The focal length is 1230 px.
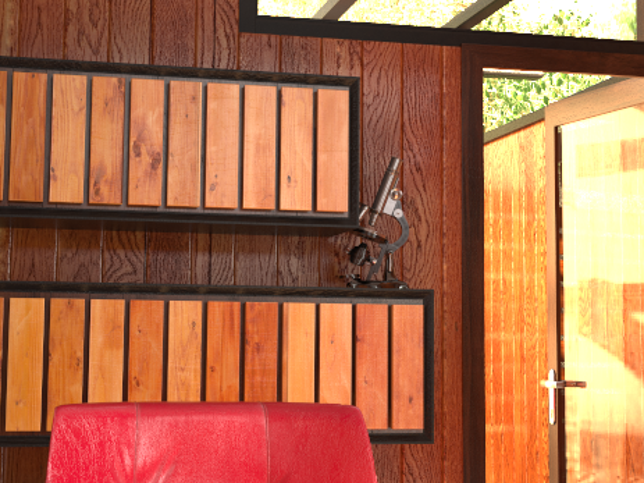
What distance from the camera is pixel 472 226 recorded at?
11.5 ft

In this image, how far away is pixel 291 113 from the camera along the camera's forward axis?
3.09 m

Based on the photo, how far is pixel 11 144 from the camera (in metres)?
2.92

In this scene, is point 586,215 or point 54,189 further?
point 586,215

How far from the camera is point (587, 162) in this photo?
163 inches

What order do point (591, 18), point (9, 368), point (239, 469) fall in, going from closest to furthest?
point (239, 469) < point (9, 368) < point (591, 18)

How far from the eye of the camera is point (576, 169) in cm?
420

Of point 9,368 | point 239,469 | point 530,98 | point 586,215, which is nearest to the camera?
point 239,469

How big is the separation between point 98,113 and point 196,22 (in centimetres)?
53

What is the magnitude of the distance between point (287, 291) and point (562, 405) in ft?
5.01

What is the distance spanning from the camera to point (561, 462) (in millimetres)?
4225

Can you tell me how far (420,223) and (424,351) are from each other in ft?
1.53

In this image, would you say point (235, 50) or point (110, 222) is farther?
point (235, 50)

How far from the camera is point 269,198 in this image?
306 cm

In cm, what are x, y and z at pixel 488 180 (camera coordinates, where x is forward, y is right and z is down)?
(536, 72, -27)

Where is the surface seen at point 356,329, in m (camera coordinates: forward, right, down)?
(3.09, 0.09, 0.22)

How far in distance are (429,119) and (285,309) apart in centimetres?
80

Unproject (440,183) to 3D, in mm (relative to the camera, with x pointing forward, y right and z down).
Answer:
(3509, 335, -166)

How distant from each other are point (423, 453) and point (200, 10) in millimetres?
1368

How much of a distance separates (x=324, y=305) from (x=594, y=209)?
1.39m

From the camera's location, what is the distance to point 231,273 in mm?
3345

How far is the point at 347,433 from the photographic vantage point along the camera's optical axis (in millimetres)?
2187

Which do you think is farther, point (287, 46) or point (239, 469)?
point (287, 46)
